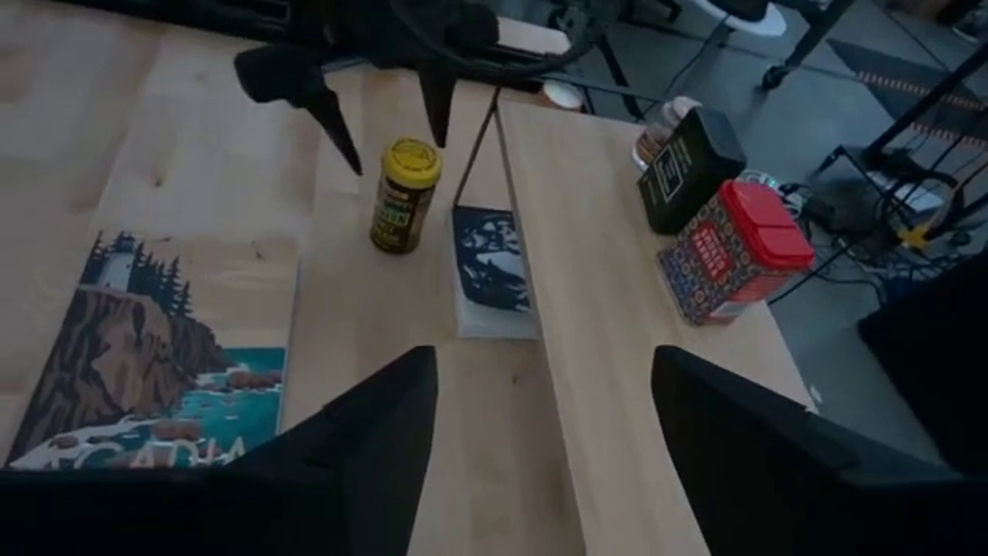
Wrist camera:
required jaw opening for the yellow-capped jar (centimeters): 4.3
